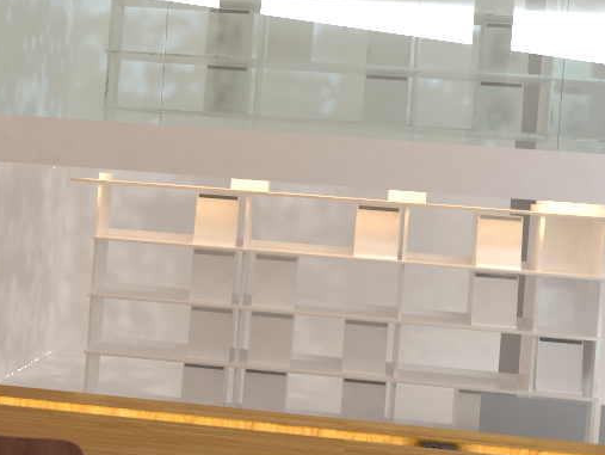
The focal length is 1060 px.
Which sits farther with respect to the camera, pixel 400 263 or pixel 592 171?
pixel 400 263

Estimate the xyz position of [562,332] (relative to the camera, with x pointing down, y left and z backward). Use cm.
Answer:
(58, -143, -605)

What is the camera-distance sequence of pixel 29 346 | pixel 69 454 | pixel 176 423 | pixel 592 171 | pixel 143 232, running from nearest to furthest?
pixel 69 454, pixel 176 423, pixel 592 171, pixel 143 232, pixel 29 346

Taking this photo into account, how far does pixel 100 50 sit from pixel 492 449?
2922 millimetres

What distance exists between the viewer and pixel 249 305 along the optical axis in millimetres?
6117

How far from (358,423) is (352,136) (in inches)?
86.2

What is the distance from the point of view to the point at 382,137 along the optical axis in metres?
4.89

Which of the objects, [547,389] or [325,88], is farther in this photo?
[547,389]

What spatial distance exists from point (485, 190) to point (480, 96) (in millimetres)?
441

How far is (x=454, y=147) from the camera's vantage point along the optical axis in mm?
4768

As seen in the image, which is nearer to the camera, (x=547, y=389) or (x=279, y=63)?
(x=279, y=63)

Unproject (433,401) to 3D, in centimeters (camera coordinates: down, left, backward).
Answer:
(151, -113, -943)

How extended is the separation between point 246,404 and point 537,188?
7.44ft

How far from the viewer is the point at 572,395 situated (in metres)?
5.97

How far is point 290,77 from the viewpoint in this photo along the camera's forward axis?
489 cm

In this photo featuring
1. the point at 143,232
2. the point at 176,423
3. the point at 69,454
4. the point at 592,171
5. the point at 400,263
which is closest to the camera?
the point at 69,454

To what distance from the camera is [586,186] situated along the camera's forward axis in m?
4.75

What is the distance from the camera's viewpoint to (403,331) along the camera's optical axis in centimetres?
1017

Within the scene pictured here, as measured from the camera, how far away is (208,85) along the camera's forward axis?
4.91 metres

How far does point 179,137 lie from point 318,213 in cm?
539

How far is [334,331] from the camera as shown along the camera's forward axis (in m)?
10.2

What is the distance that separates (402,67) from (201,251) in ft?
6.63

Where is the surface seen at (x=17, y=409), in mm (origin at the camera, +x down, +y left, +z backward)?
(471, 740, -2719)
